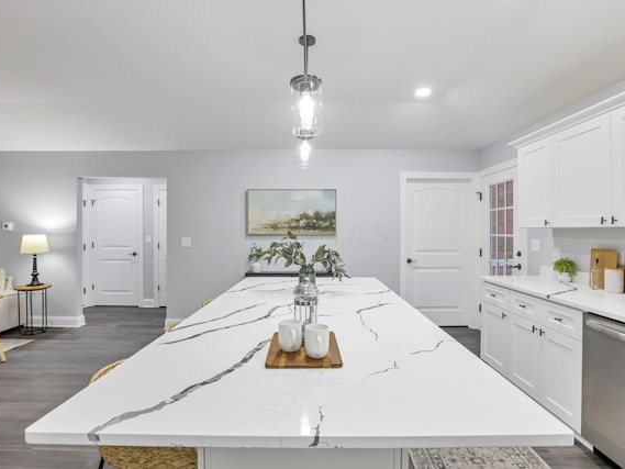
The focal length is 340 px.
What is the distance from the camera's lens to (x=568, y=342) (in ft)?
6.74

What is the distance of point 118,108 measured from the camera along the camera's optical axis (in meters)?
3.43

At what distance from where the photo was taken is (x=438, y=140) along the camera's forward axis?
4.04 meters

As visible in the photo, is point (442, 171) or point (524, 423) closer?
point (524, 423)

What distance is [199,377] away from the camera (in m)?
1.03

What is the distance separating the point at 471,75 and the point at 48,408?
405 centimetres

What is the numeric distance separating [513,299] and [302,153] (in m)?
1.98

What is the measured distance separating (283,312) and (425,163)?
3311 mm

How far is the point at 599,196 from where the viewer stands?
2.19 meters

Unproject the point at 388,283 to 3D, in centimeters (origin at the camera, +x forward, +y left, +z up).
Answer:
(437, -98, -64)

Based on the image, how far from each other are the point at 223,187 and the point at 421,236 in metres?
2.65

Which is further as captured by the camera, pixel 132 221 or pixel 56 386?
pixel 132 221

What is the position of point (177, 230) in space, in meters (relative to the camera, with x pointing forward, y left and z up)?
(4.46, 1.76, 0.06)

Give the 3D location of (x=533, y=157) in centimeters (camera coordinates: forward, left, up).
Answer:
(282, -185, 64)

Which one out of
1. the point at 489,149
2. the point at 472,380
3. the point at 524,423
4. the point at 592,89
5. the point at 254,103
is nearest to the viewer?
the point at 524,423

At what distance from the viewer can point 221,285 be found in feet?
14.5

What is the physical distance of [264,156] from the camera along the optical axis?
14.4 ft

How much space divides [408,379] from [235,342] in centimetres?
68

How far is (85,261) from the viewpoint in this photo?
571 centimetres

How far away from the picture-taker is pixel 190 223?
445 centimetres

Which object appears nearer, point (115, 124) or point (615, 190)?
point (615, 190)

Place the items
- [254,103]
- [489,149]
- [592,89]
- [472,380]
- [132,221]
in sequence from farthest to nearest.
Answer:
[132,221] → [489,149] → [254,103] → [592,89] → [472,380]

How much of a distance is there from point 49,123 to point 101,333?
99.3 inches
